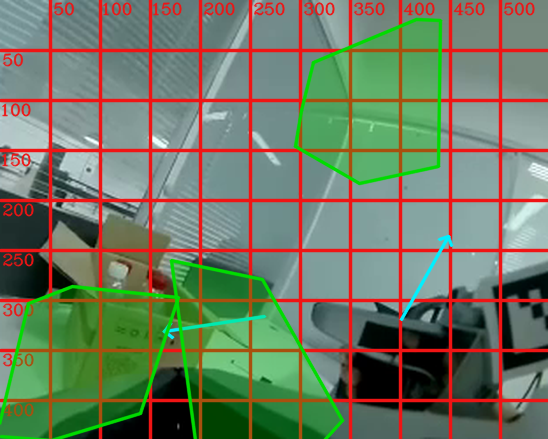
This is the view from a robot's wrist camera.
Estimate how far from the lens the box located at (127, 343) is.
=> 0.294 m.
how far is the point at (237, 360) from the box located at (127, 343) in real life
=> 0.641 m.
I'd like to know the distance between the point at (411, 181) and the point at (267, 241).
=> 1.095 m.
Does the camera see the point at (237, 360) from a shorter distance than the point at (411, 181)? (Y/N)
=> Y.
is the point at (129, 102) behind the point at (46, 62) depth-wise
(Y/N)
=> Y.
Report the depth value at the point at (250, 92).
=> 1.001 m.
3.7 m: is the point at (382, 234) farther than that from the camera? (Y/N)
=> N.
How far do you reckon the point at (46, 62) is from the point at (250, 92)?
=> 0.734 m.
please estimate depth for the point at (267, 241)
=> 1.454 m.
